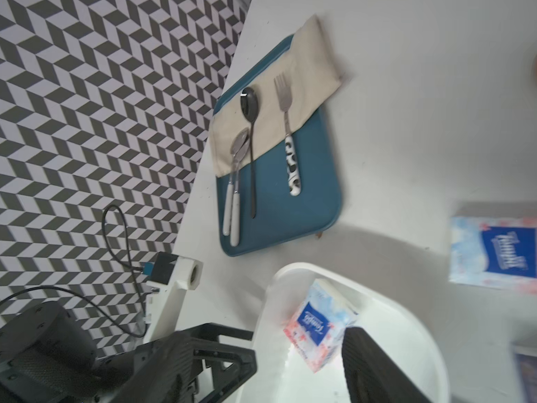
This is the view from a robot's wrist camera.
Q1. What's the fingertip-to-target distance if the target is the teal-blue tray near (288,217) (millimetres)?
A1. 232 millimetres.

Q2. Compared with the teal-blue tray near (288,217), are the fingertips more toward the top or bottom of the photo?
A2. Bottom.

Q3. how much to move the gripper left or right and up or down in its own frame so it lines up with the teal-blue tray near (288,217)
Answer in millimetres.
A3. 55 millimetres right, 72 millimetres down.

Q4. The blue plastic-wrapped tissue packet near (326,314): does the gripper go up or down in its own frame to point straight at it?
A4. Down.

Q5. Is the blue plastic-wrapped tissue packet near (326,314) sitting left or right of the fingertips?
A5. Right.

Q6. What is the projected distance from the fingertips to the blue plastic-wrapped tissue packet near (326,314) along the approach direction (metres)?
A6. 0.102 metres.

